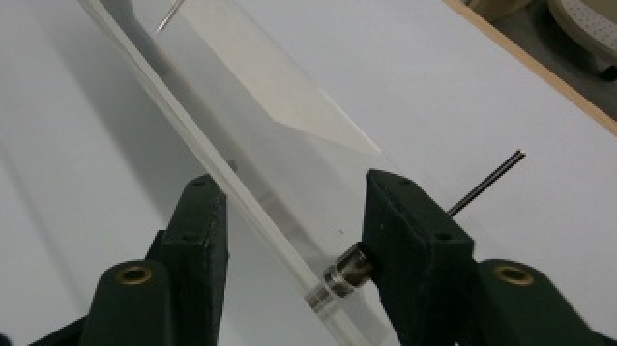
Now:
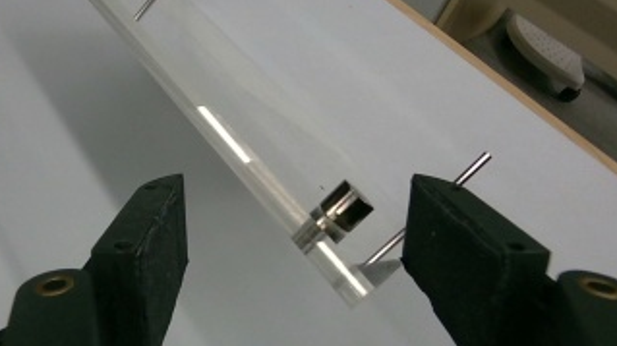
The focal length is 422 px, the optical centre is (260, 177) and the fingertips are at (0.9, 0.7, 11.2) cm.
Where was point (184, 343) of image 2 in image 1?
[229, 338]
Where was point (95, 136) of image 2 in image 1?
[131, 132]
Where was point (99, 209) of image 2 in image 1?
[138, 207]
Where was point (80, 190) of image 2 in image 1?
[118, 187]
